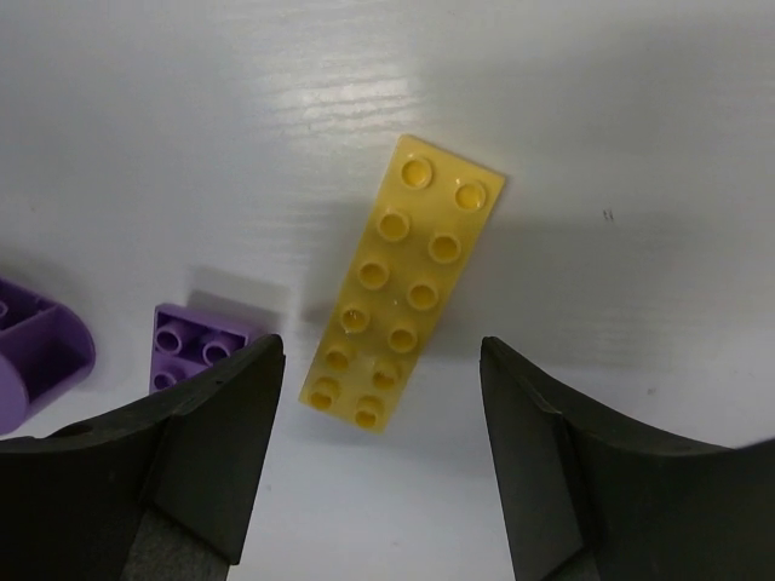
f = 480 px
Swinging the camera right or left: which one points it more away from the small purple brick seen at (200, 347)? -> Right.
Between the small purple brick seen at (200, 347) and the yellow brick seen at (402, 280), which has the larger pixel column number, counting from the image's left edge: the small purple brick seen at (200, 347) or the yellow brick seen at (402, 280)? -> The yellow brick.
